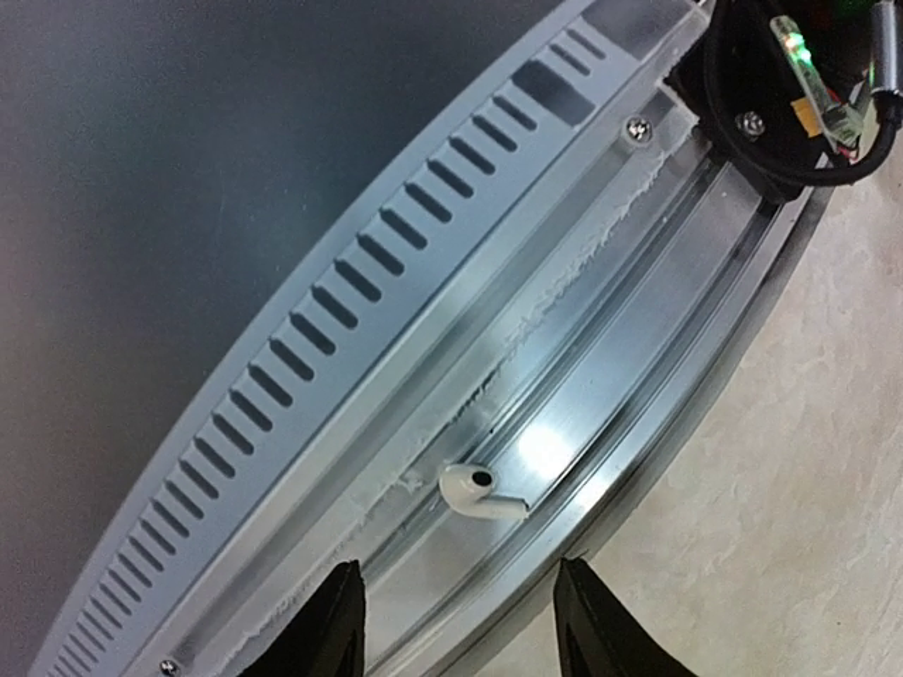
how far till the fingertips are even with the white earbud at pixel (466, 485)
Say it as you would aloud.
Two inches.
